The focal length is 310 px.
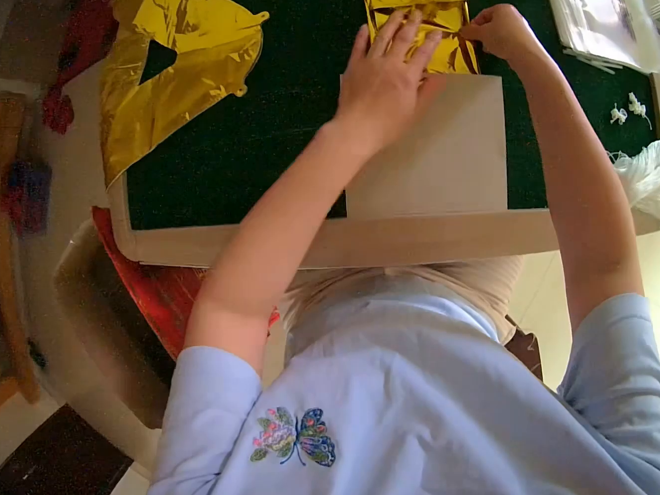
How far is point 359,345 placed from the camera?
296 millimetres

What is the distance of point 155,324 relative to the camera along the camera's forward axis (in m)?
0.409

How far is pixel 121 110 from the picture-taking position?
1.102 ft

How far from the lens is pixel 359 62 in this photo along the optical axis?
253mm

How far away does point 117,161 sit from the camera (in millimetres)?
352

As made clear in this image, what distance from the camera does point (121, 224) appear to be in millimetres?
370

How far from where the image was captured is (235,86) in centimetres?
32.0

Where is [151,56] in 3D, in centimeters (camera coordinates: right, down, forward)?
(-26.9, -25.9, 31.8)

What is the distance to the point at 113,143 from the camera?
348 millimetres

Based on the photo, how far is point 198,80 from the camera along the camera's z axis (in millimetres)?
322
